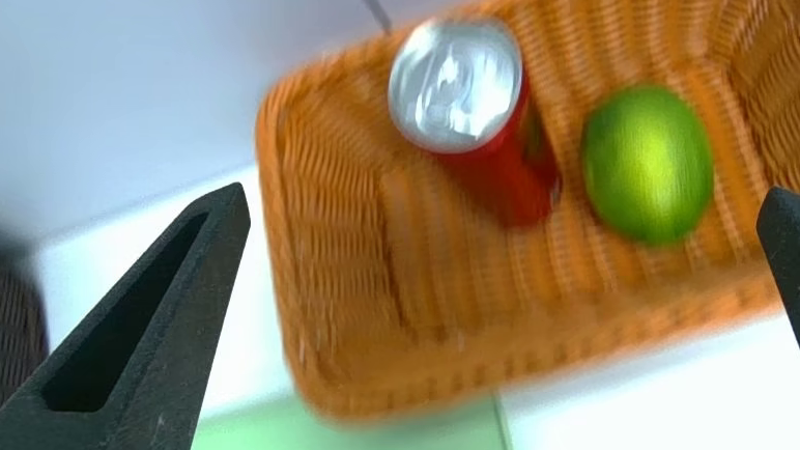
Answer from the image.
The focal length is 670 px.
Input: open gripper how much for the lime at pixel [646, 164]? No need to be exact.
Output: approximately 63 mm
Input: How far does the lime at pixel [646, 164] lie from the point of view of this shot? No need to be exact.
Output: approximately 322 mm
